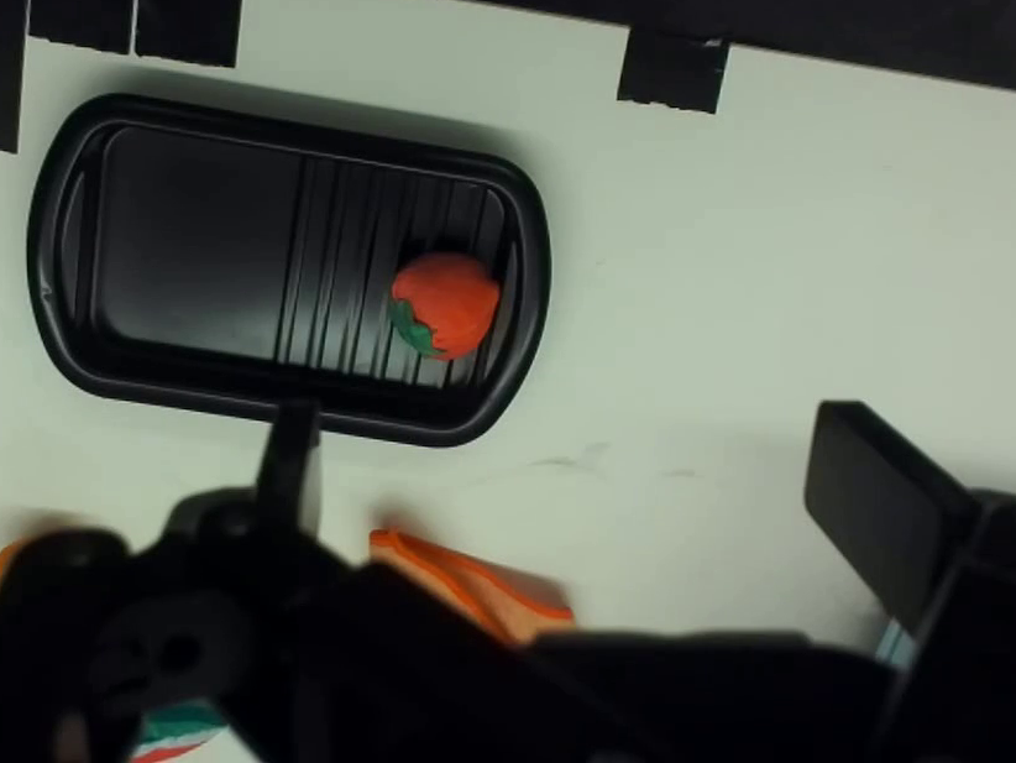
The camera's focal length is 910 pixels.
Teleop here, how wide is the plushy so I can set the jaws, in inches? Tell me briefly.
Close to 2.0 in.

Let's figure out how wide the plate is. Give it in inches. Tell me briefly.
6.0 in or so.

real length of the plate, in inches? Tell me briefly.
Best guess, 10.1 in.

